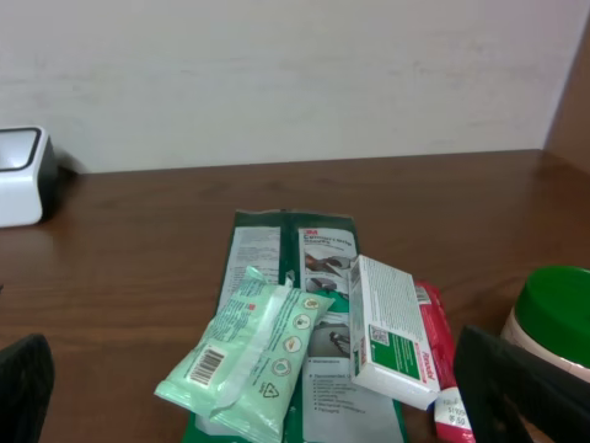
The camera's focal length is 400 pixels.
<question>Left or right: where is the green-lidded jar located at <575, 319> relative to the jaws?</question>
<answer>right</answer>
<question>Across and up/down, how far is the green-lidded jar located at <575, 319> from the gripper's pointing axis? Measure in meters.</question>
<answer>0.187 m to the right, then 0.074 m down</answer>
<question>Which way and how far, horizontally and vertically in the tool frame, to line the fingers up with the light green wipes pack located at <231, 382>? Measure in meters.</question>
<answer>0.010 m to the left, then 0.126 m down</answer>
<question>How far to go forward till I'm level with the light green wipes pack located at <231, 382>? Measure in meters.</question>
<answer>0.114 m</answer>
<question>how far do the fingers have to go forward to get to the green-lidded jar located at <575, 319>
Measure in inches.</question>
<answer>4.3 in</answer>
